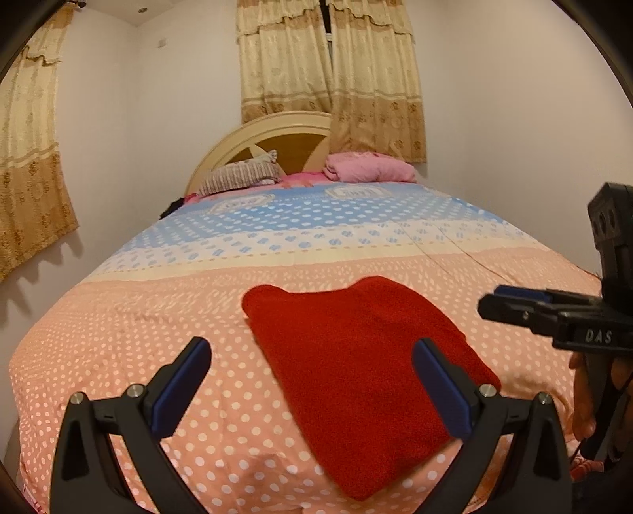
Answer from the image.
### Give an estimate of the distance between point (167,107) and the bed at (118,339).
222.4cm

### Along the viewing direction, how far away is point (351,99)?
153.4cm

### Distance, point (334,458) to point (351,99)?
205.9cm

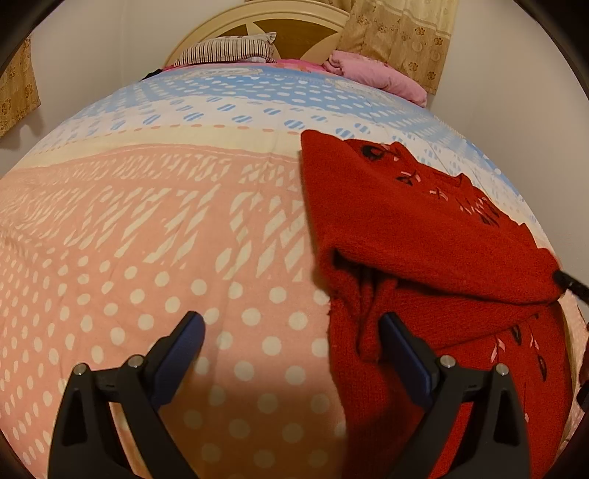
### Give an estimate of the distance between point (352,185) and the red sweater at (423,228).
6.3cm

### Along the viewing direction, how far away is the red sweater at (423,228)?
13.6cm

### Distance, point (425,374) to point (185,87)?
70.4cm

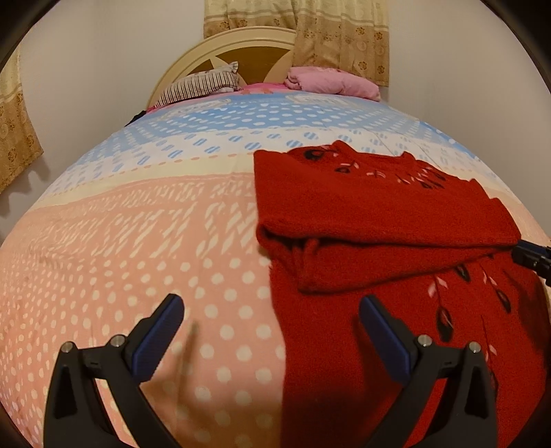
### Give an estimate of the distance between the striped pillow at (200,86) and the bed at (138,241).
143.8cm

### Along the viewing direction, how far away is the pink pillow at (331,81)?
96.6cm

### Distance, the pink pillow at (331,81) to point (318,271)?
129.2cm

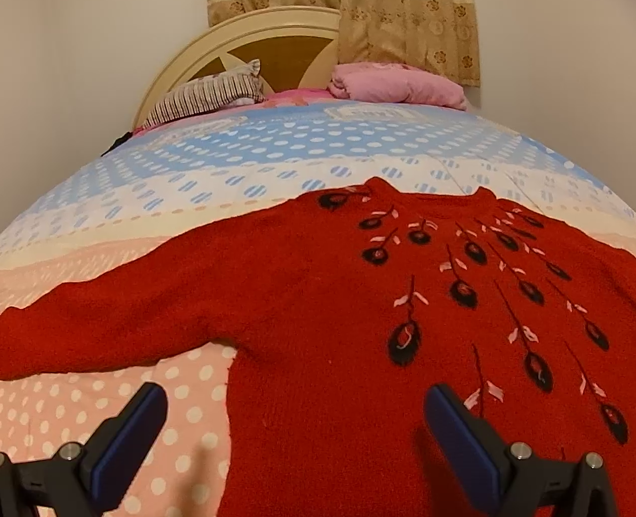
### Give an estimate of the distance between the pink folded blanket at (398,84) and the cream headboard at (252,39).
87.9cm

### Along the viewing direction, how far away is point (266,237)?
25.5cm

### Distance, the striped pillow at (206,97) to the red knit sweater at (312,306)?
150.8cm

